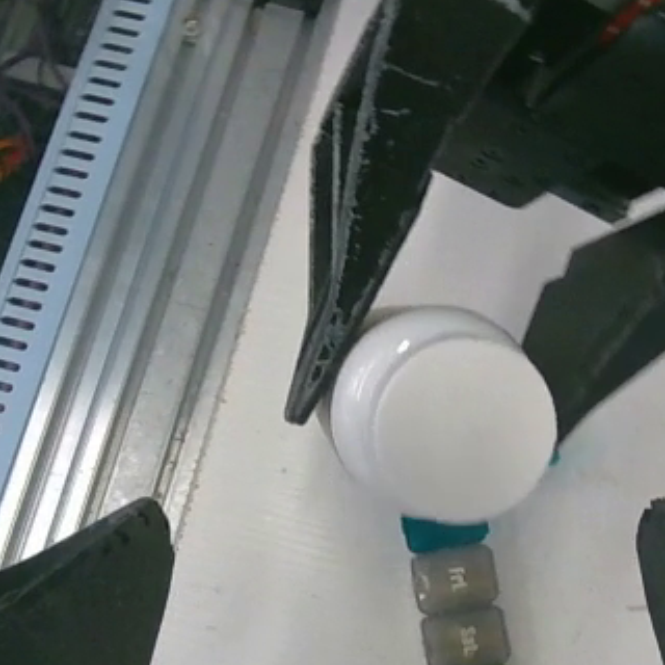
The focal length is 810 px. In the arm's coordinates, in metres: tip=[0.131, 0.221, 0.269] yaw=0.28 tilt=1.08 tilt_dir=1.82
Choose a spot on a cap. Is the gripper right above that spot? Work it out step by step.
Cap: at (441, 412)
Going straight down, the gripper lands at: (402, 525)
Offset right in the image ~ 0.007 m
Offset up in the image ~ 0.022 m
Image right, in the arm's axes = (cos(yaw), sin(yaw)) = (cos(0.28), sin(0.28)) = (0.961, 0.276)
Image up, in the arm's axes = (-sin(yaw), cos(yaw)) = (-0.276, 0.961)
Move = offset right * image right + offset up * image up = 0.007 * (0.961, 0.276) + 0.022 * (-0.276, 0.961) = (0.001, 0.023) m
Target = tip + move = (0.131, 0.221) + (0.001, 0.023) = (0.132, 0.244) m
Length of the move = sqrt(0.001**2 + 0.023**2) = 0.023 m
Lined up (within 0.02 m)? 0.023 >= 0.02, so no
